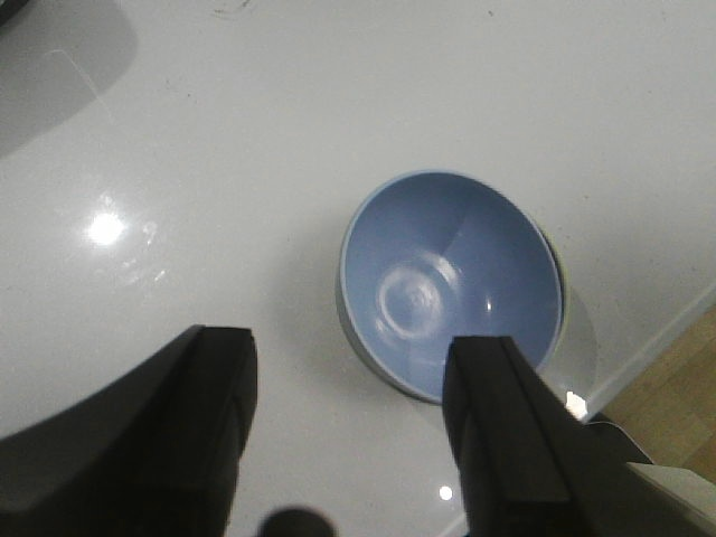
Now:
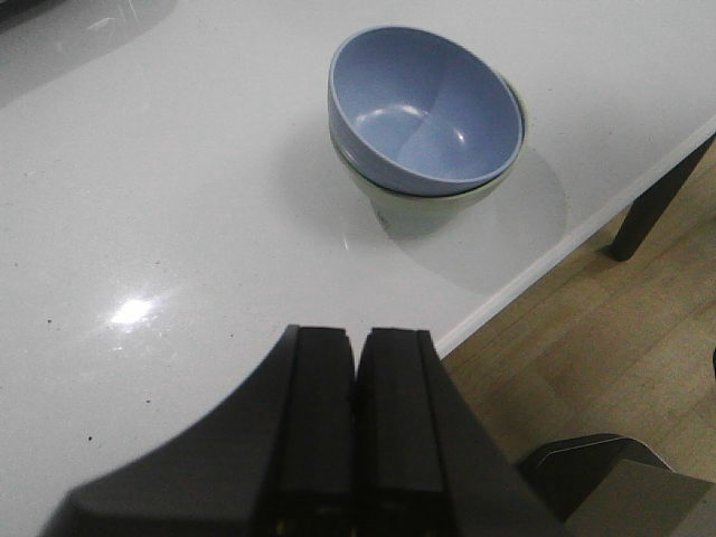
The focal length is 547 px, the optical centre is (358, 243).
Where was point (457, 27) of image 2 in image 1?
[479, 101]
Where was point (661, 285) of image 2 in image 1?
hidden
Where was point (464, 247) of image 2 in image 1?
hidden
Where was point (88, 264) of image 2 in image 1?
hidden
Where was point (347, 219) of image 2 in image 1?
[355, 374]
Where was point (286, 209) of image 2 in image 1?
[286, 360]
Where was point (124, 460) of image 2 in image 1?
out of view
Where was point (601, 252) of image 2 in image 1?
hidden
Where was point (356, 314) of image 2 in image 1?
[367, 499]
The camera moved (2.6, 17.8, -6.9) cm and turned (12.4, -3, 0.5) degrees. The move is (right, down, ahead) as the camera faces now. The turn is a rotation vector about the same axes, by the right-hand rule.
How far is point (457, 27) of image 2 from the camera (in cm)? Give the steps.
Match in image 1: (479, 101)
Lens distortion: small
With the camera's turn undone = (479, 101) rotated by (-12.4, 3, -0.5) degrees = (504, 220)
Parallax in y = 220 - 27 = 193 px
Pixels from centre = 220 - 243 = -23 px
Depth = (focal length · move down - pixels from centre · move ahead) / parallax = (547 · 17.8 - (-23) · (-6.9)) / 193 = (9736.6 - 158.7) / 193 = 9577.9 / 193 = 49.6 cm
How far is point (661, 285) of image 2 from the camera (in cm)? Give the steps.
Match in image 1: hidden, so can't triangulate
Estimated depth ≈ 119.2 cm
